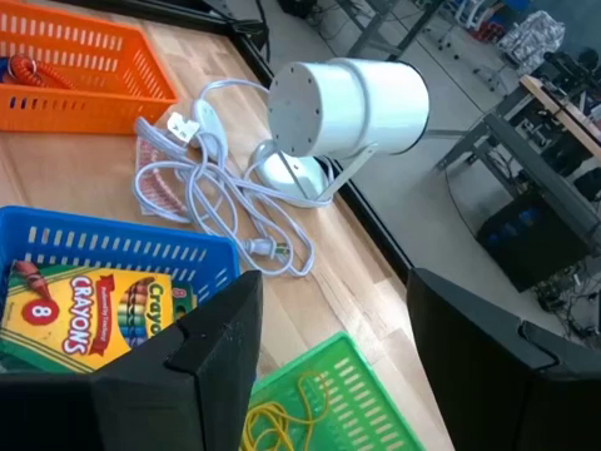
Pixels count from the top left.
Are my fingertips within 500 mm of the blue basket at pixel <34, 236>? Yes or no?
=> Yes
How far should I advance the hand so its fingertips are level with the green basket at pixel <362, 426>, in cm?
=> 14.8 cm
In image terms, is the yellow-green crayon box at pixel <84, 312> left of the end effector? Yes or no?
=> Yes
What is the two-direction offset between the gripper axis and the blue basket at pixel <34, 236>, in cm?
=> Left by 18.0 cm, down by 4.0 cm
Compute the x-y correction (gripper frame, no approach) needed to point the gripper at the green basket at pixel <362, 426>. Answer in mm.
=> Right by 32 mm, down by 206 mm
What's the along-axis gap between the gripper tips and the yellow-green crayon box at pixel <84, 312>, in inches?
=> 4.6 in
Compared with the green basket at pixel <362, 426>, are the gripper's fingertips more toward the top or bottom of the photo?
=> Top
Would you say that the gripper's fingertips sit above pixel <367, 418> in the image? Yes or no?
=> Yes
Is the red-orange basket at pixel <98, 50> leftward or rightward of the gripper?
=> Left
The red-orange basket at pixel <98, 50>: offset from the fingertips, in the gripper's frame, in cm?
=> Left by 22.2 cm, up by 7.5 cm, forward by 34.8 cm
